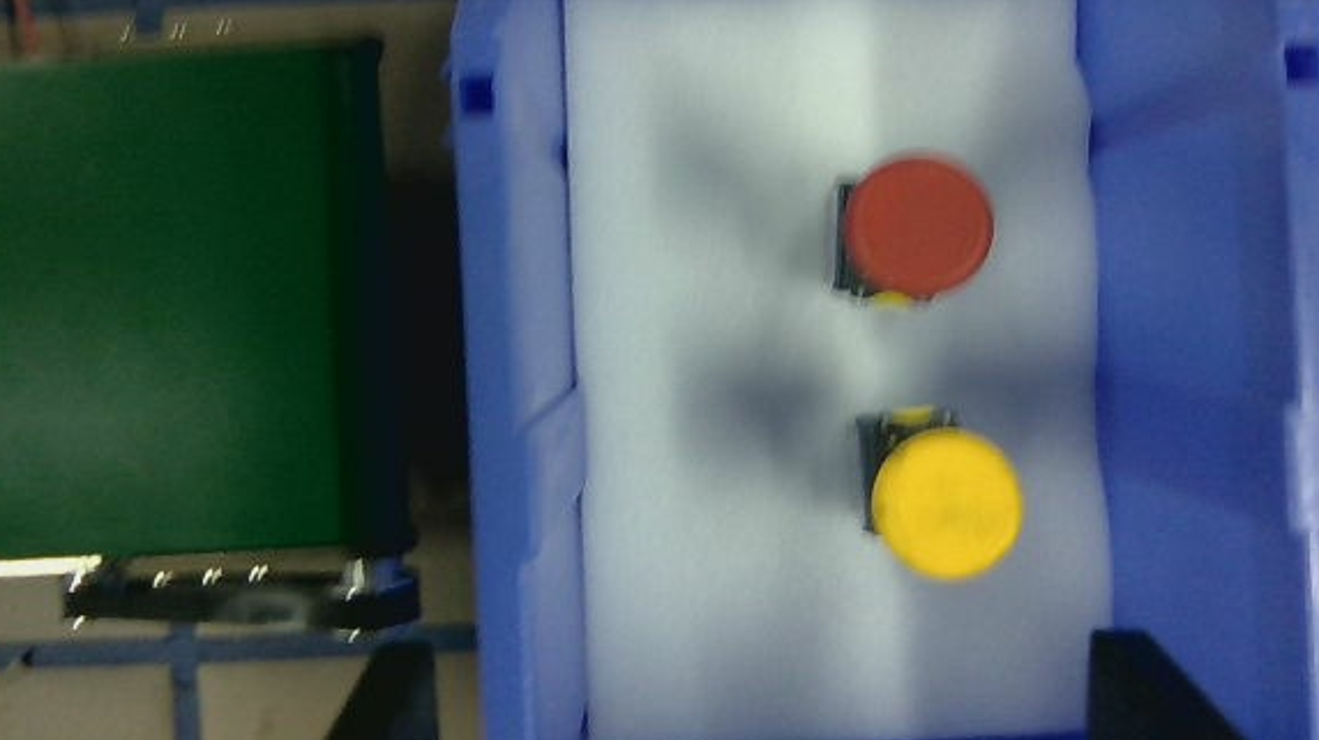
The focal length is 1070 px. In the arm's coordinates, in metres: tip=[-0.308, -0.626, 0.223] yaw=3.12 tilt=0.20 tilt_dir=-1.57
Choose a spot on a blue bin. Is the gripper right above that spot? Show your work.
Blue bin: pixel (1202, 33)
Going straight down, the gripper lands at: (718, 505)
Offset right in the image ≈ 0.129 m
Offset up in the image ≈ 0.130 m
Image right, in the arm's axes = (cos(yaw), sin(yaw)) = (cos(3.12), sin(3.12)) = (-1.000, 0.022)
Image up, in the arm's axes = (-sin(yaw), cos(yaw)) = (-0.022, -1.000)
Move = offset right * image right + offset up * image up = 0.129 * (-1.000, 0.022) + 0.130 * (-0.022, -1.000) = (-0.132, -0.127) m
New position = tip + move = (-0.308, -0.626) + (-0.132, -0.127) = (-0.440, -0.753) m
Distance to move = sqrt((-0.132)^2 + (-0.127)^2) = 0.183 m
Lined up (within 0.02 m)? 0.183 >= 0.02, so no
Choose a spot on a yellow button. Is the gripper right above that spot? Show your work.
Yellow button: pixel (944, 494)
Going straight down, the gripper lands at: (718, 505)
Offset right in the image ≈ 0.056 m
Offset up in the image ≈ 0.011 m
Image right, in the arm's axes = (cos(yaw), sin(yaw)) = (cos(3.12), sin(3.12)) = (-1.000, 0.022)
Image up, in the arm's axes = (-sin(yaw), cos(yaw)) = (-0.022, -1.000)
Move = offset right * image right + offset up * image up = 0.056 * (-1.000, 0.022) + 0.011 * (-0.022, -1.000) = (-0.056, -0.010) m
New position = tip + move = (-0.308, -0.626) + (-0.056, -0.010) = (-0.364, -0.636) m
Distance to move = sqrt((-0.056)^2 + (-0.010)^2) = 0.057 m
Lined up (within 0.02 m)? 0.057 >= 0.02, so no
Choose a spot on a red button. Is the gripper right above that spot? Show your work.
Red button: pixel (918, 217)
Going straight down, the gripper lands at: (718, 505)
Offset right in the image ≈ 0.050 m
Offset up in the image ≈ 0.081 m
Image right, in the arm's axes = (cos(yaw), sin(yaw)) = (cos(3.12), sin(3.12)) = (-1.000, 0.022)
Image up, in the arm's axes = (-sin(yaw), cos(yaw)) = (-0.022, -1.000)
Move = offset right * image right + offset up * image up = 0.050 * (-1.000, 0.022) + 0.081 * (-0.022, -1.000) = (-0.052, -0.080) m
New position = tip + move = (-0.308, -0.626) + (-0.052, -0.080) = (-0.360, -0.706) m
Distance to move = sqrt((-0.052)^2 + (-0.080)^2) = 0.095 m
Lined up (within 0.02 m)? 0.095 >= 0.02, so no
